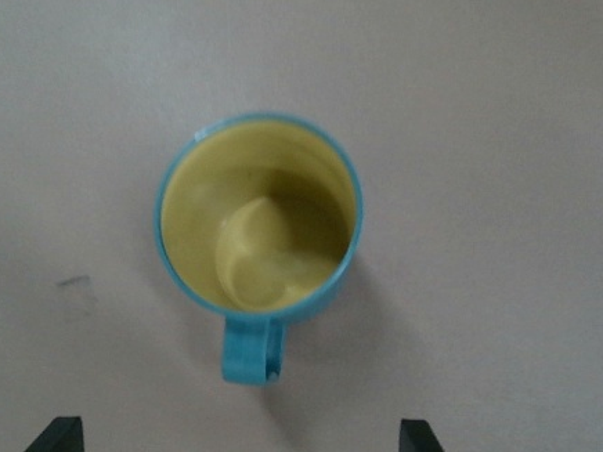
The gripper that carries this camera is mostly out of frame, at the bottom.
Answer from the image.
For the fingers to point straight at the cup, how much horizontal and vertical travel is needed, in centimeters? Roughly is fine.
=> right by 0 cm and up by 8 cm
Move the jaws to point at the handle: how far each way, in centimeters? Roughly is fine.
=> right by 0 cm and up by 2 cm
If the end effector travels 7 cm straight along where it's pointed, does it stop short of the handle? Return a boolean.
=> false
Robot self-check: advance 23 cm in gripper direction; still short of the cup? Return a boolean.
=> false
